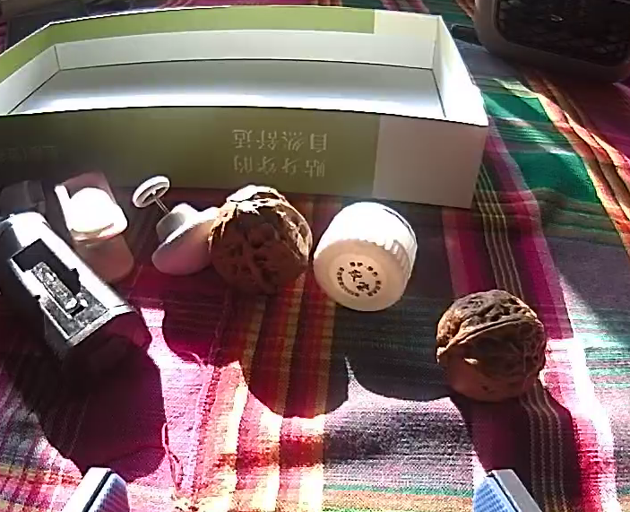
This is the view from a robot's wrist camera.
Which one's nearer, point column 308, row 120 or point column 450, row 326? Answer in a sentence. -> Between point column 308, row 120 and point column 450, row 326, the lens is nearest to point column 450, row 326.
I want to know how far point column 342, row 252 is from the camera. Answer in a sentence. -> Measured from the camera, point column 342, row 252 is 6.0 in away.
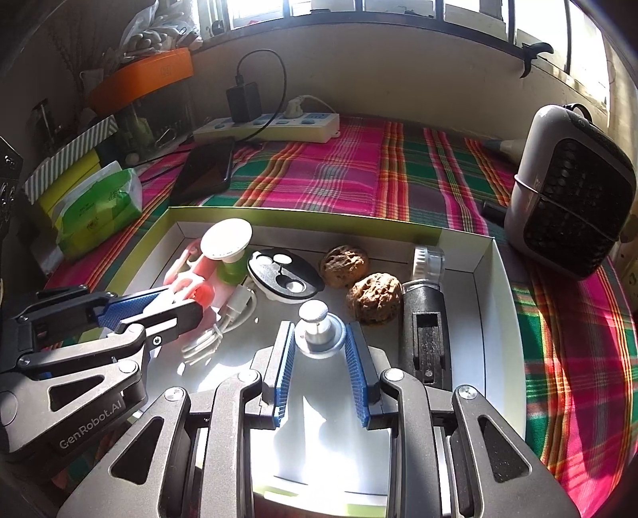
Which one's nearer, point column 297, row 297 or point column 313, row 98? Answer in a sentence. -> Between point column 297, row 297 and point column 313, row 98, the lens is nearest to point column 297, row 297.
I want to know how far point column 266, row 275 is from the camera. Answer in a sentence. -> Measured from the camera, point column 266, row 275 is 5.3 in away.
